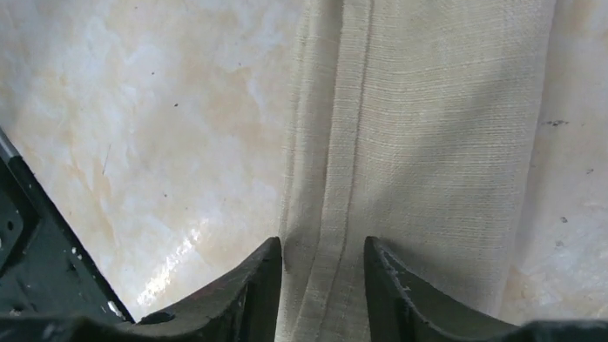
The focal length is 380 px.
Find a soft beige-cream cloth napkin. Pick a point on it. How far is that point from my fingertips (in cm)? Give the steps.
Where the fingertips would meet: at (322, 245), depth ~ 14.9 cm
Soft beige-cream cloth napkin: at (421, 51), depth ~ 13.9 cm
Forward = object depth - fingertip depth = 13.9 - 14.9 = -1.0 cm
Right of the fingertips ~ 3.7 cm
Down from the fingertips ~ -7.3 cm
Straight-line distance = sqrt(forward**2 + right**2 + down**2) = sqrt((-1.0)**2 + 3.7**2 + (-7.3)**2) = 8.2 cm
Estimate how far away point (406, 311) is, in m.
0.080
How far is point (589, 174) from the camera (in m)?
0.126
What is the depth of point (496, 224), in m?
0.134
